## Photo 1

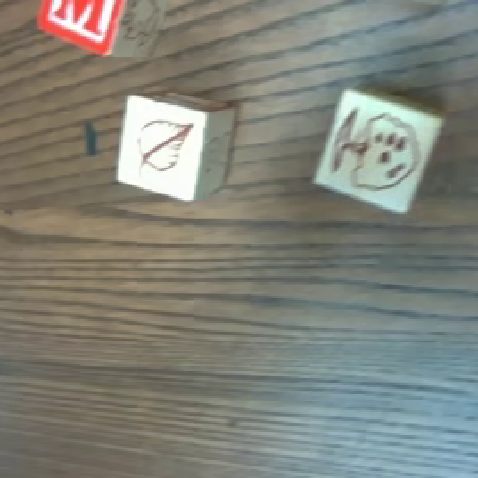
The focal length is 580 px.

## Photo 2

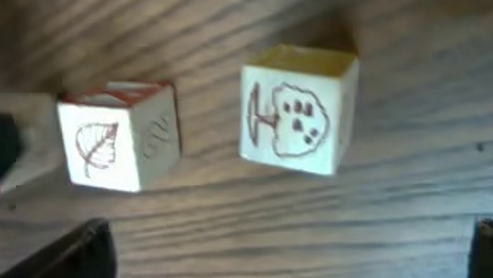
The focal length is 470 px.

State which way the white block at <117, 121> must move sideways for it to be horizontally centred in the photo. right
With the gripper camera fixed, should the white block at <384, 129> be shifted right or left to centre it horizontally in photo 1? left
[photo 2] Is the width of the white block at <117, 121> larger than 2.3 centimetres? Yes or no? yes
